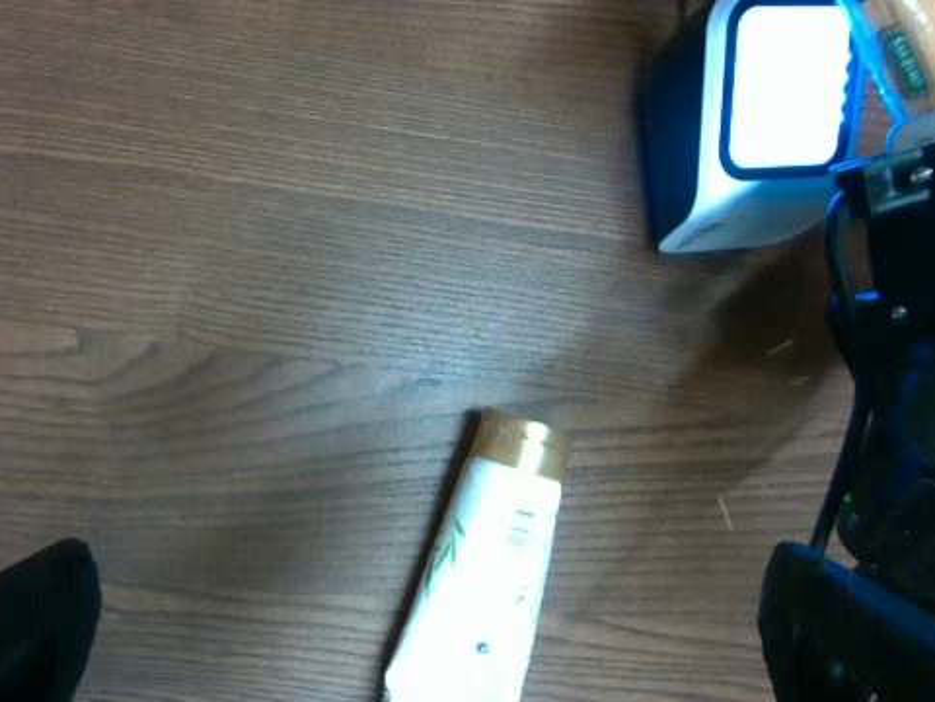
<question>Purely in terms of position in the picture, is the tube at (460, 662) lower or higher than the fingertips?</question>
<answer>lower</answer>
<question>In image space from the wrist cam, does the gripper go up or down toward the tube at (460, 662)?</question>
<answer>down</answer>
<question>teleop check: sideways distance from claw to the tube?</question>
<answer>1.9 centimetres to the right</answer>
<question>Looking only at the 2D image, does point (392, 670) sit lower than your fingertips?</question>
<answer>yes</answer>
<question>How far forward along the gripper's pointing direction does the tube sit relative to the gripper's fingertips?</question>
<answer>roughly 13.4 centimetres</answer>
